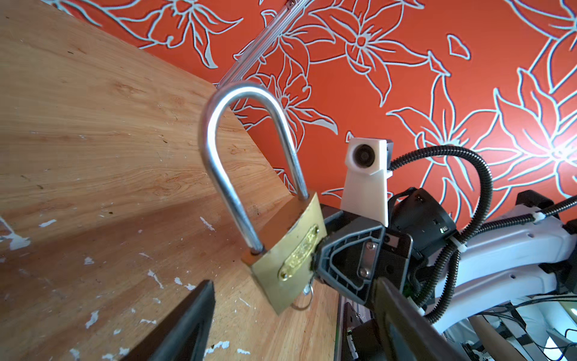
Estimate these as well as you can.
the long steel shackle near 249,149 ↔ the brass padlock near 288,250 distance	52.7 centimeters
pixel 353,135 ↔ pixel 419,239 distance	48.0 centimeters
pixel 286,348 ↔ pixel 269,235 distance	26.3 centimeters
pixel 140,72 ↔ pixel 218,281 distance	40.7 centimeters
sensor-to-pixel 98,25 distance	40.1 centimeters
nearer to lens (the brass padlock near 288,250 / the long steel shackle near 249,149)	the brass padlock
